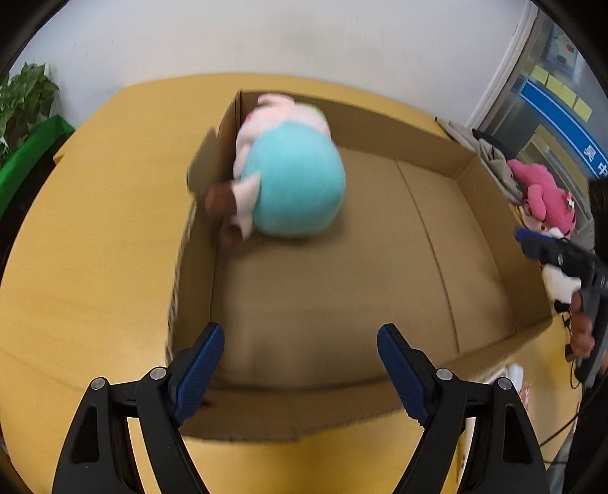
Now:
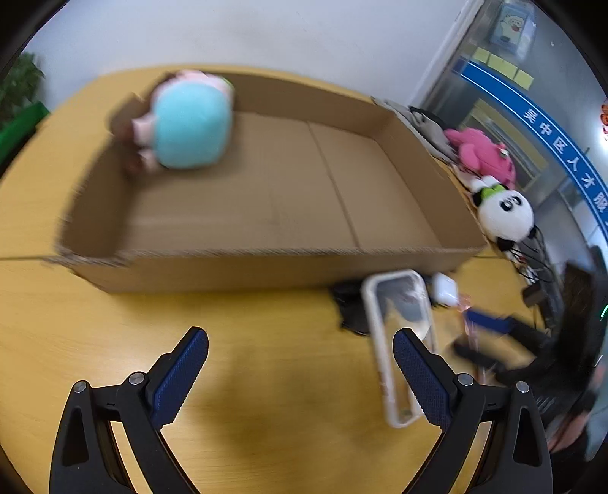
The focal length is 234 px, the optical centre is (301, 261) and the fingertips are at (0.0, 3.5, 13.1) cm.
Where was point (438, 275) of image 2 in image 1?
[513, 366]
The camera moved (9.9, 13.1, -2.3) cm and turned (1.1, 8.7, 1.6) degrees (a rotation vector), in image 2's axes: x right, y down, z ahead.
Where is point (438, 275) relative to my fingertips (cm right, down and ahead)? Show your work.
In image 1: (513, 366)
Lens distortion: too large to triangulate
Depth ≈ 26.6 cm
Right of the camera ≈ 17.9 cm
Down from the camera ≈ 1.9 cm
From the fingertips = (right, down, depth) - fingertips = (17.9, 1.9, 26.6) - (0.0, 3.5, 13.1) = (17.9, -1.6, 13.5) cm
Between the fingers? no
